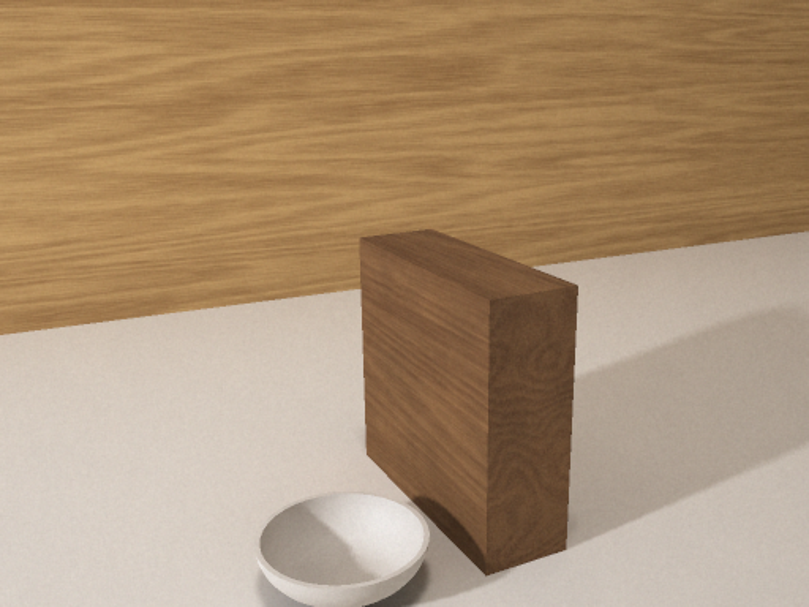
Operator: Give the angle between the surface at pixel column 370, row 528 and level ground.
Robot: 46°.
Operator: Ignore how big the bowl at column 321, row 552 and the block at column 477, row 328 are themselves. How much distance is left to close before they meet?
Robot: 0.9 inches.
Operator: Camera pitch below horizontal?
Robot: 17°.
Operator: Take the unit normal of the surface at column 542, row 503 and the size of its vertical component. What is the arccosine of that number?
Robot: 90°.
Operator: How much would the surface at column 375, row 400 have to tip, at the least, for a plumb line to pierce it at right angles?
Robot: 90°.
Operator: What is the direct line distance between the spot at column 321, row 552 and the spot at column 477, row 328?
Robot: 6.5 inches.
